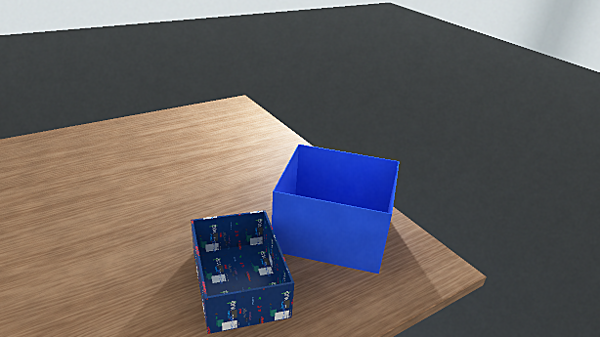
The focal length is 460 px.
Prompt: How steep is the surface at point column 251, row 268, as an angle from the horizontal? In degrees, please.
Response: 0 degrees

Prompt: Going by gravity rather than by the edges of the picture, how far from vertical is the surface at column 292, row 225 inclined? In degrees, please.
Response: 0 degrees

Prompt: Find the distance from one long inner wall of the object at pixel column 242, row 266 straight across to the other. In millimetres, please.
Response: 150 millimeters

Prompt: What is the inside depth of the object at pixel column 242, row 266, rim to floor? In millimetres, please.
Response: 88 millimeters

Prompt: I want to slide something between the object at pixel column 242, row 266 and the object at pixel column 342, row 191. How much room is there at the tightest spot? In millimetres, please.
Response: 7 millimeters

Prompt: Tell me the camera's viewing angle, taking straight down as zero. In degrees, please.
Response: 59 degrees

